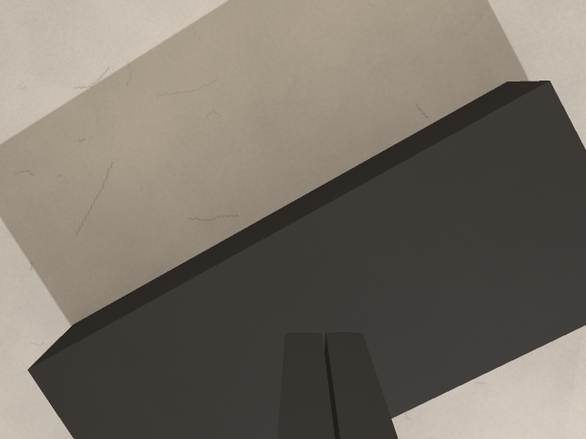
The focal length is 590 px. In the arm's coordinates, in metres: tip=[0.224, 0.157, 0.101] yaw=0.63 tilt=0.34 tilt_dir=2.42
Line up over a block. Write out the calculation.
Block: at (367, 256)
Spot straight below the gripper: (320, 285)
Error right in the image ≈ 0.011 m
Error up in the image ≈ 0.007 m
Image right, in the arm's axes = (cos(yaw), sin(yaw)) = (cos(0.63), sin(0.63)) = (0.808, 0.589)
Image up, in the arm's axes = (-sin(yaw), cos(yaw)) = (-0.589, 0.808)
Move = error right · image right + error up · image up = 0.011 · (0.808, 0.589) + 0.007 · (-0.589, 0.808) = (0.005, 0.012) m
Goal = tip + move = (0.224, 0.157) + (0.005, 0.012) = (0.229, 0.169) m
Distance to move = √(0.005² + 0.012²) = 0.013 m
Already lined up (within 0.02 m)? 0.013 < 0.02, so yes
